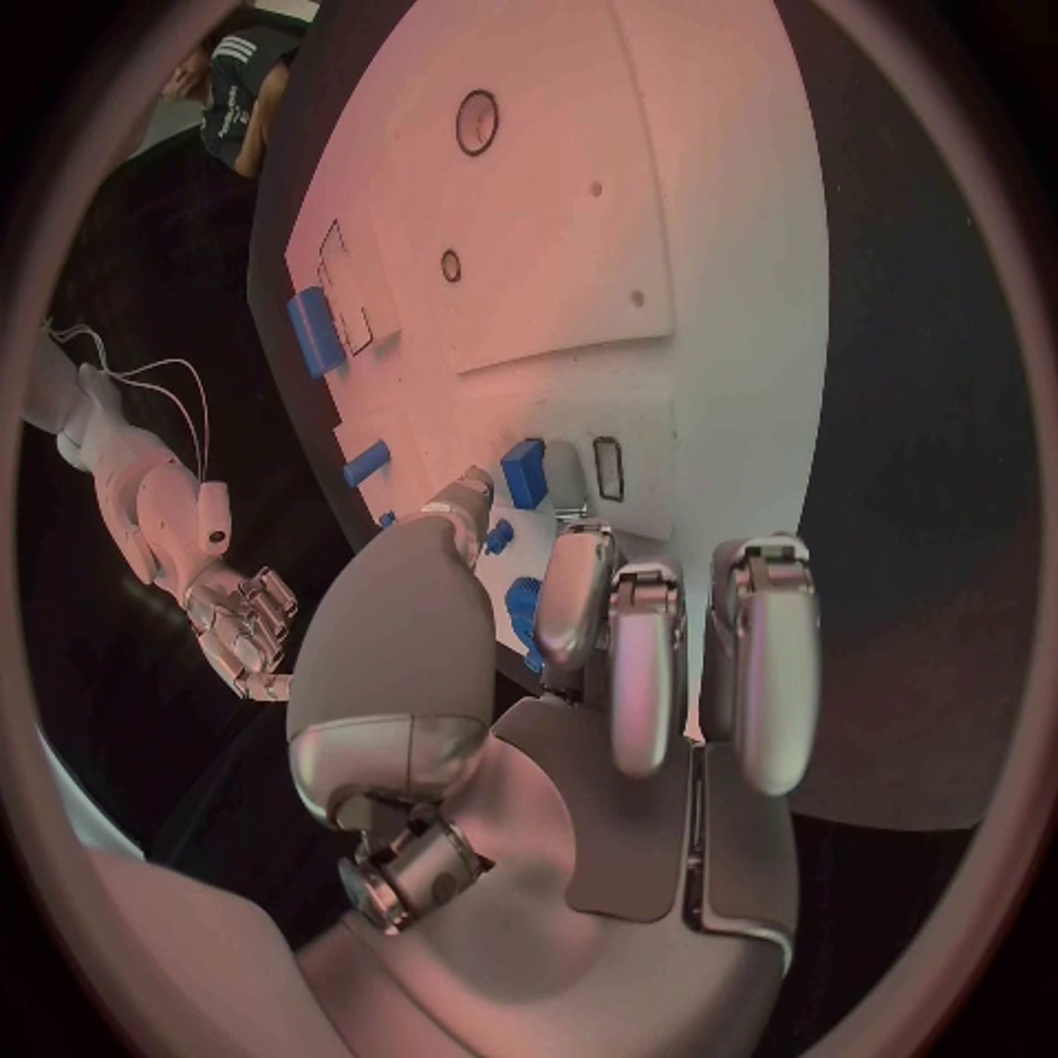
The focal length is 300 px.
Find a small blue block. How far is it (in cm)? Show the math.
Pixel: (523, 468)
Endpoints: (504, 477), (544, 473)
Size in the image = √((544 − 504)² + (477 − 473)²) = 40 px
Real size ≈ 1.9 cm
Distance = focal length × real size / size in the image = 300 × 1.9 / 40 = 14.2 cm
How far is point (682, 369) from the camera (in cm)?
9.8
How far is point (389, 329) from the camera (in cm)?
15.5
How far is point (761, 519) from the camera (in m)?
0.107
